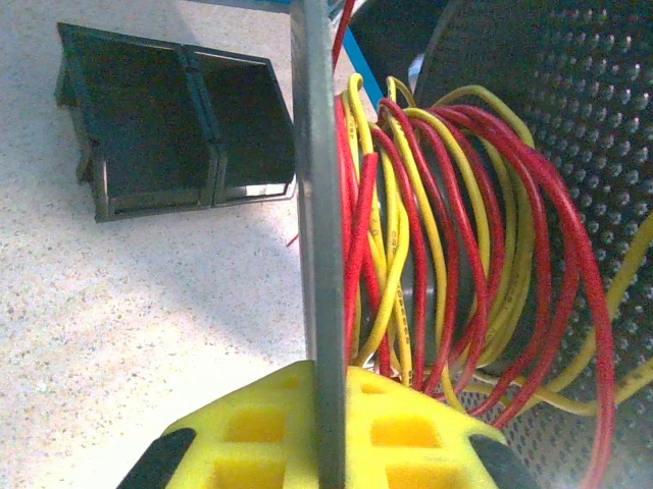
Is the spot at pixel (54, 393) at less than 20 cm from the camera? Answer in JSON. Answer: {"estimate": false}
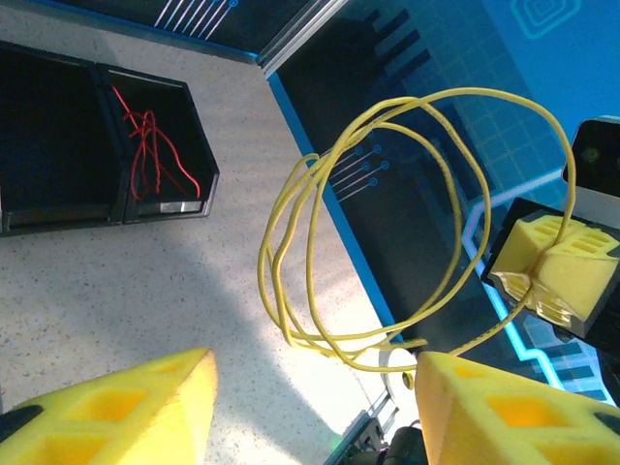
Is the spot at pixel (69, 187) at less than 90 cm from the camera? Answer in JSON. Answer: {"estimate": true}
